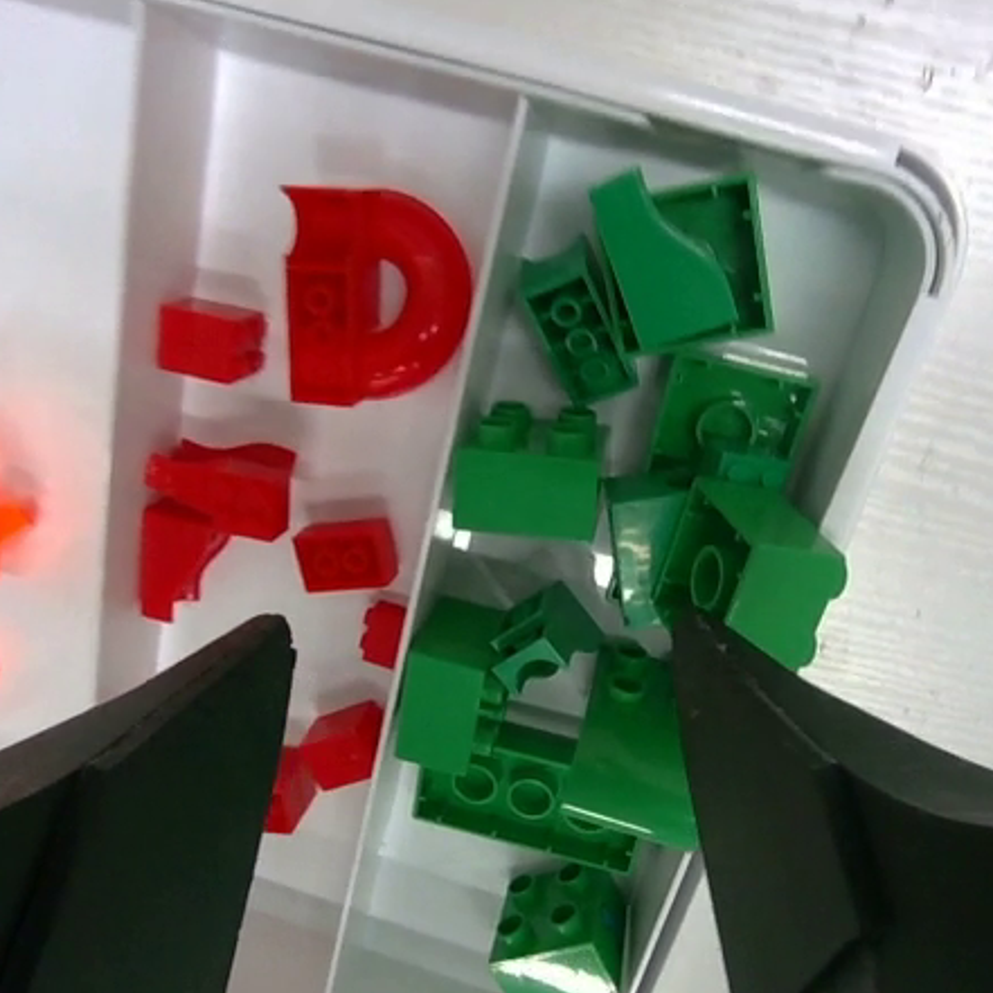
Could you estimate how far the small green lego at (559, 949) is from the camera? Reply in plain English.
9.3in, roughly.
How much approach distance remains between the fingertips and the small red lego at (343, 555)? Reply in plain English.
2.3in forward.
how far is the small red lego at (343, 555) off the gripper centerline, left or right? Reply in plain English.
Approximately 1.5in left.
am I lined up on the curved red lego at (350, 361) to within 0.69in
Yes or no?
No
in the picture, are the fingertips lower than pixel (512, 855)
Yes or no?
No.
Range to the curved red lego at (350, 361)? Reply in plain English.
8.0in or so.
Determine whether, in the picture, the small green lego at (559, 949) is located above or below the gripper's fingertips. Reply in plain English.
In the picture, the small green lego at (559, 949) is below the gripper's fingertips.
